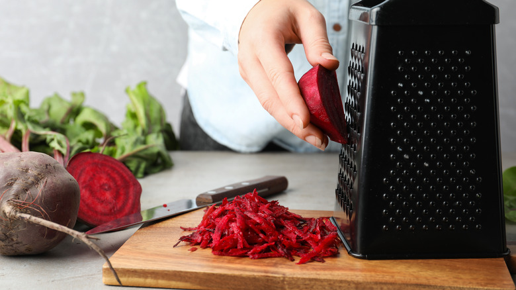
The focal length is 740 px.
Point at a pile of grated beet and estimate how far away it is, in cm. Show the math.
Pixel: (262, 231)
Edge pixels: (182, 227), (339, 240)
Apparent size = sqrt((339 - 182)^2 + (240 - 227)^2) = 158 px
Actual size ≈ 13.4 cm
Distance = focal length * actual size / apparent size = 740 * 13.4 / 158 = 62.8 cm
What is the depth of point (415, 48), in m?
0.582
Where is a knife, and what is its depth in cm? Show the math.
Pixel: (197, 203)
Edge pixels: (86, 233), (284, 179)
Apparent size = sqrt((284 - 86)^2 + (233 - 179)^2) = 205 px
Actual size ≈ 20.8 cm
Distance = focal length * actual size / apparent size = 740 * 20.8 / 205 = 75.1 cm
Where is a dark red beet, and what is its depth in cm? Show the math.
Pixel: (324, 102)
Edge pixels: (311, 68), (339, 142)
Apparent size = sqrt((339 - 311)^2 + (142 - 68)^2) = 79 px
Actual size ≈ 6.6 cm
Distance = focal length * actual size / apparent size = 740 * 6.6 / 79 = 61.8 cm
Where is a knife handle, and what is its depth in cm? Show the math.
Pixel: (244, 189)
Edge pixels: (196, 198), (288, 181)
Apparent size = sqrt((288 - 196)^2 + (198 - 181)^2) = 94 px
Actual size ≈ 10.0 cm
Distance = focal length * actual size / apparent size = 740 * 10.0 / 94 = 78.7 cm
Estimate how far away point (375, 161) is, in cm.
59.3
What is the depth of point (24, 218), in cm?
59.4
